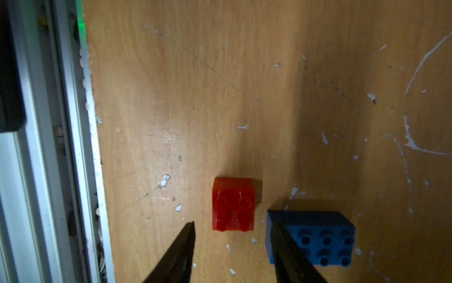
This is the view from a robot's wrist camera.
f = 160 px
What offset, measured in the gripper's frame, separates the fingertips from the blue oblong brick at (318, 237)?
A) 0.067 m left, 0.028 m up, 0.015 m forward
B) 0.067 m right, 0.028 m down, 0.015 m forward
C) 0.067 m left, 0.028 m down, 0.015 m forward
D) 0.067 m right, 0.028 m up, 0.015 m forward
B)
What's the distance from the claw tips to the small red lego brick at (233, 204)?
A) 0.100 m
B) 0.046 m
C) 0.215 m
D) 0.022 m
D)
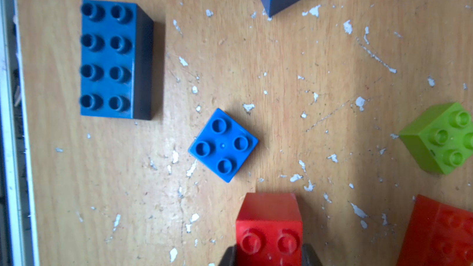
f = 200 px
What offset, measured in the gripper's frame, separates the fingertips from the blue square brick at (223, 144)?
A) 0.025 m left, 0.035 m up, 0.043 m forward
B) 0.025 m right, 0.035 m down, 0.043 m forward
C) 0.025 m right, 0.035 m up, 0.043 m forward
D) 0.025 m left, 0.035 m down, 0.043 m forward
A)
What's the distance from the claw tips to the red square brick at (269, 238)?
0.013 m.
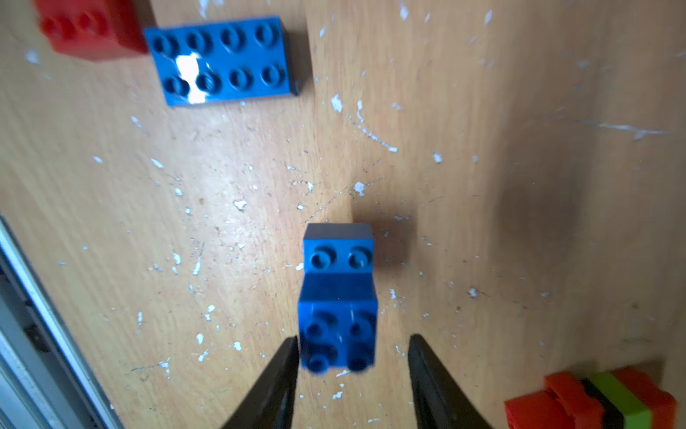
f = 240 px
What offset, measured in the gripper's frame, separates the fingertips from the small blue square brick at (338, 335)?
0.004 m left, 0.007 m up, 0.001 m forward.
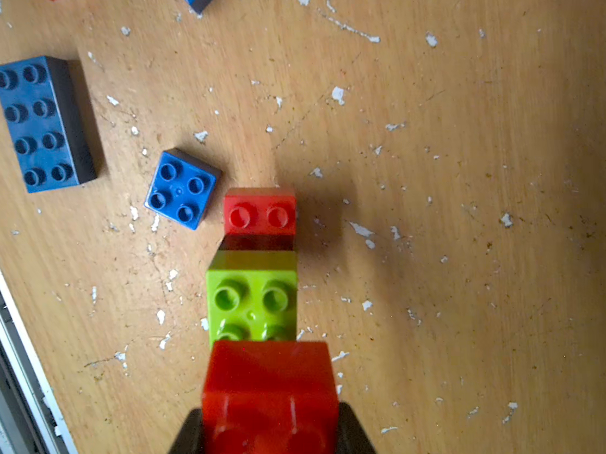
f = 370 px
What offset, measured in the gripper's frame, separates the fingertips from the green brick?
0.003 m left, 0.013 m up, 0.037 m forward.
